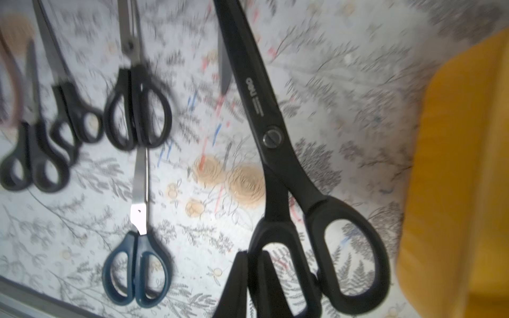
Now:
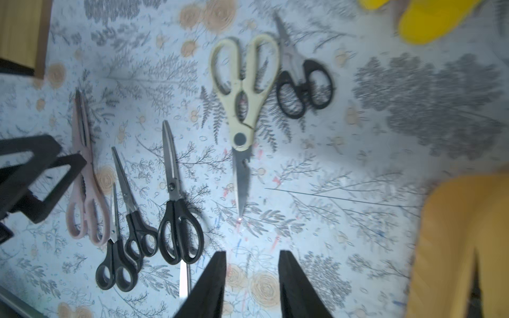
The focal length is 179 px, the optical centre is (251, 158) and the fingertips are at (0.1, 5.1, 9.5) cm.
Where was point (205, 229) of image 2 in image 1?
[174, 111]
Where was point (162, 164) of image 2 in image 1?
[115, 18]
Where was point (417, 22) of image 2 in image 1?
out of view
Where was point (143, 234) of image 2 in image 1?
[81, 112]
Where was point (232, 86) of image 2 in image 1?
out of view
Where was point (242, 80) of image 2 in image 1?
out of view
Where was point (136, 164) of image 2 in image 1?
[73, 15]
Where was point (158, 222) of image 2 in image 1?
[104, 100]
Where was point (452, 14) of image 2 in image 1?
out of view
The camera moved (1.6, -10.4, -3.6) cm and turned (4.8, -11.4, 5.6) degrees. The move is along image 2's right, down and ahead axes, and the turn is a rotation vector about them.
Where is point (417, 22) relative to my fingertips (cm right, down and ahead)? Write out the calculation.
Match in image 1: out of view, so can't triangulate
Estimated depth: about 15.3 cm
Right of the camera: about 14.3 cm
Down from the camera: about -11.0 cm
From the fingertips = (right, down, depth) - fingertips = (14.3, -11.0, 15.3) - (0.1, 5.1, 9.5) = (14.2, -16.1, 5.8) cm
Would the fingertips close on that exact spot? no
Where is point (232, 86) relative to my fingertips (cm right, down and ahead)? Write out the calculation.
Match in image 1: out of view, so can't triangulate
Estimated depth: about 20.4 cm
Right of the camera: about -2.2 cm
Down from the camera: about -7.7 cm
From the fingertips = (right, down, depth) - fingertips = (-2.2, -7.7, 20.4) - (0.1, 5.1, 9.5) = (-2.3, -12.8, 10.9) cm
Would the fingertips close on that exact spot? no
